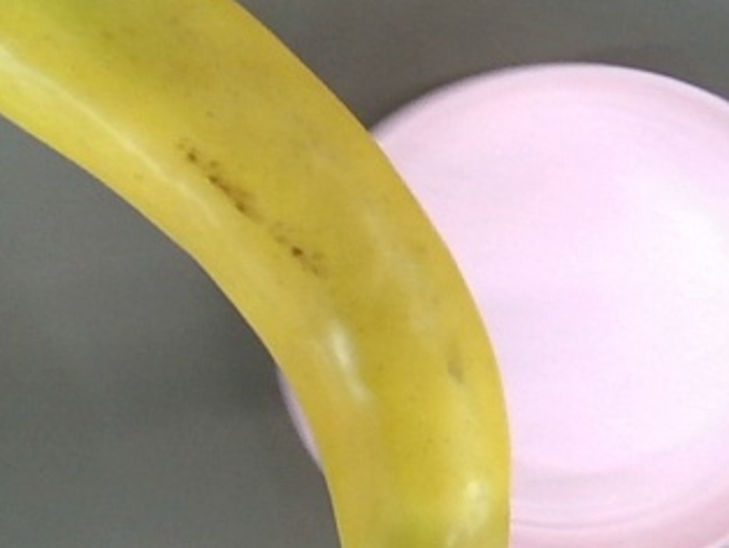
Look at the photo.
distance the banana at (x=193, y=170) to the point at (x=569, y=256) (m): 0.195
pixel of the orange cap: no orange cap in this image
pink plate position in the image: (x=681, y=335)
